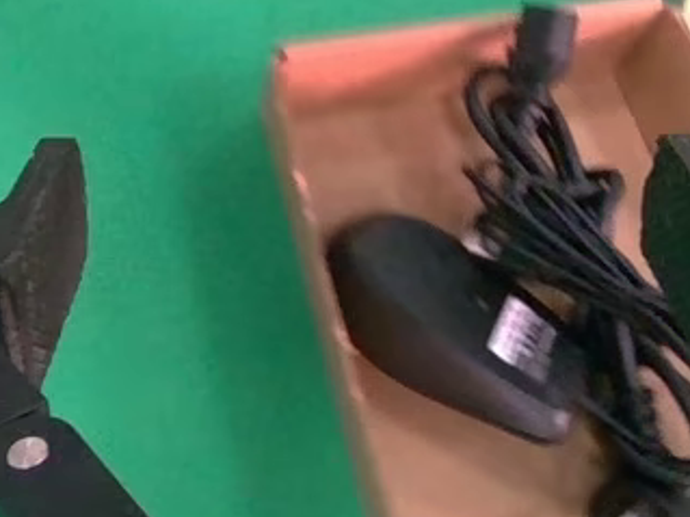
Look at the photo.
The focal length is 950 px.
### Planning a pinch grasp on the mouse: how wide is it? I need it in centimetres.
I'd put it at 5.1 cm.

### What's the real length of the mouse, longest dimension? I need it in centimetres.
Around 10.1 cm long.

### Please report the distance between the lens and the box. I need it in centimetres.
Depth: 37.1 cm.

### The mouse — depth? I need it in centimetres.
The depth is 32.0 cm.

